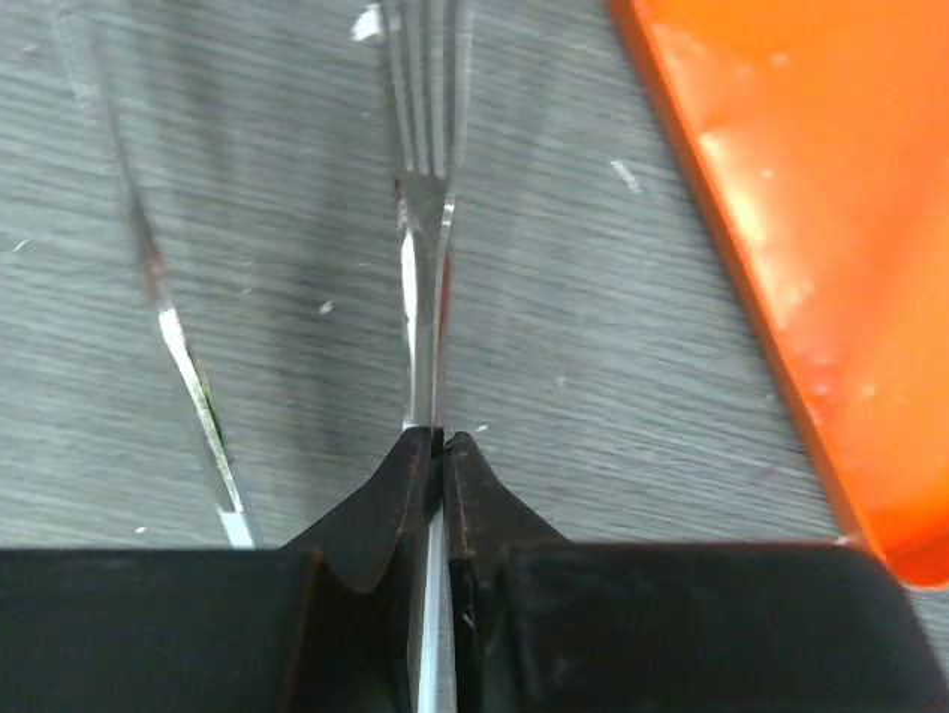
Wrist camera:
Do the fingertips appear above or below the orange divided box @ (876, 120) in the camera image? Below.
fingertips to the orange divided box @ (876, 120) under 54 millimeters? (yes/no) No.
